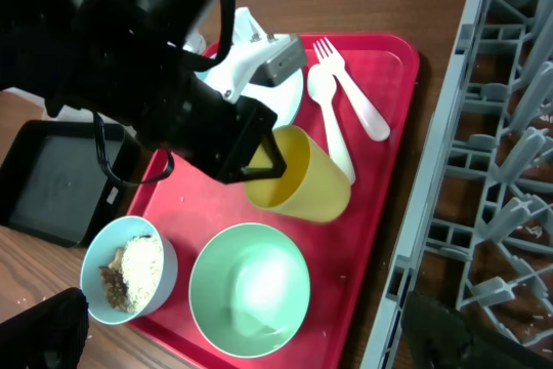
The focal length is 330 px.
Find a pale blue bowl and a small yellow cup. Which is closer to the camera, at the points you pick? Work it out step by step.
Pale blue bowl: at (130, 269), depth ≈ 39.8 cm
Small yellow cup: at (314, 179), depth ≈ 26.8 cm
Comparison: 26.8 < 39.8
Closer to the camera: small yellow cup
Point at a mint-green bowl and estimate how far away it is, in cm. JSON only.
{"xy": [250, 287], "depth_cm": 34.9}
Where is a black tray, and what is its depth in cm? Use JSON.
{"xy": [42, 185], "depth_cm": 55.7}
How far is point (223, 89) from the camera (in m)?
0.239
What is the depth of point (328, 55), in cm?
40.7
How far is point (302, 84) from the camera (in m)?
0.400
